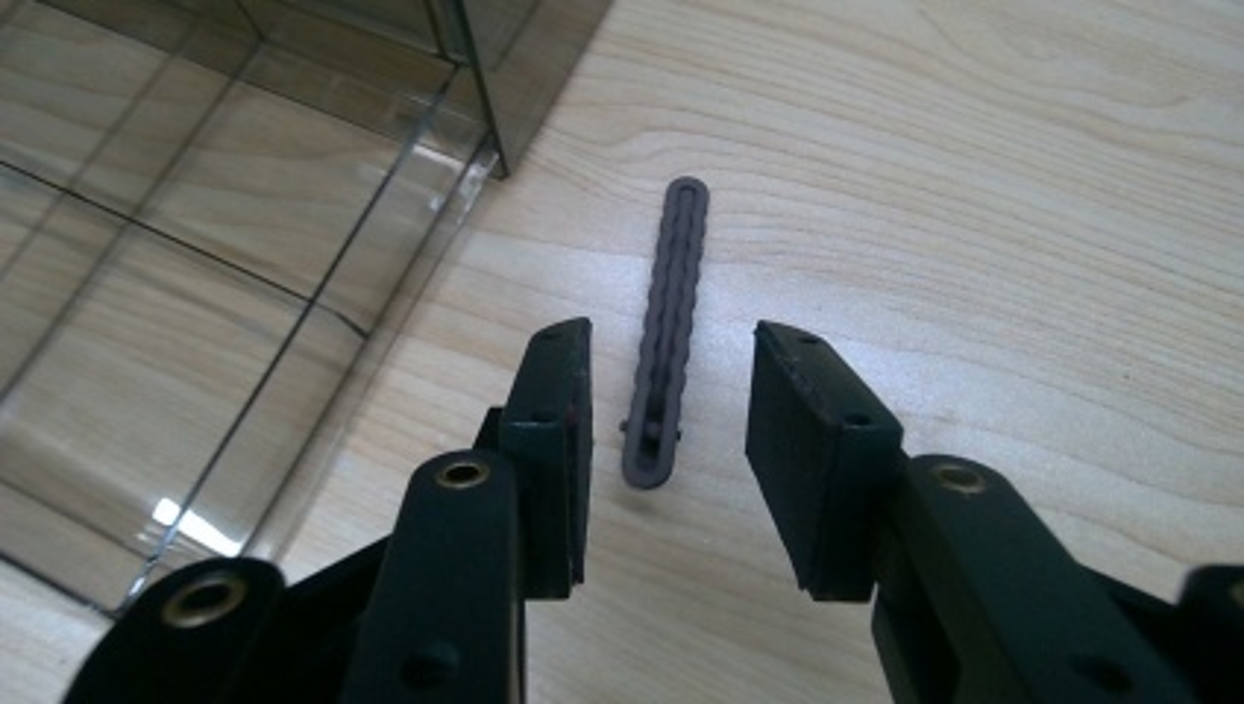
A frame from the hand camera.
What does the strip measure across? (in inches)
0.4 inches
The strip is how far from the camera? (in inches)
5.9 inches
